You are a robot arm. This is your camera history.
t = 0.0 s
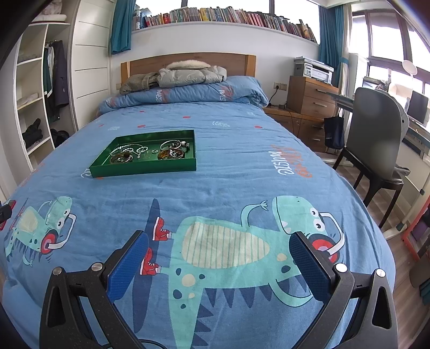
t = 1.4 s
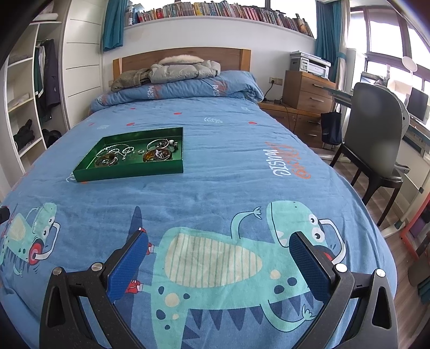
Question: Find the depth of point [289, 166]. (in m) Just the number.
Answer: 0.411

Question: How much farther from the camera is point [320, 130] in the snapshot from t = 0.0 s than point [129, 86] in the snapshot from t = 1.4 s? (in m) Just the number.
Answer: 0.494

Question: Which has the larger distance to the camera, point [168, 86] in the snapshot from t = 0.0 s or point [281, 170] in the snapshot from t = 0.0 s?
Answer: point [168, 86] in the snapshot from t = 0.0 s

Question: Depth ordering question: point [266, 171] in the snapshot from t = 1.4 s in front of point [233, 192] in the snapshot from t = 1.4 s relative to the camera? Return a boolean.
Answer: False

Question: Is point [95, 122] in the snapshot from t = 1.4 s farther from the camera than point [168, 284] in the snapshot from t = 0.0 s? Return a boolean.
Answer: True

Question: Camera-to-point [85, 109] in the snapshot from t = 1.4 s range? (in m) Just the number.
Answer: 1.226

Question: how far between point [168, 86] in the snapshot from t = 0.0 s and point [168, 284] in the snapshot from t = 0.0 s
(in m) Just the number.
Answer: 1.445

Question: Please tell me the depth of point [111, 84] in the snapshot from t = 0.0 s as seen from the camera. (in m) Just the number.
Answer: 1.504

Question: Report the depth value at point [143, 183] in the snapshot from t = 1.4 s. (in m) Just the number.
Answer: 0.327

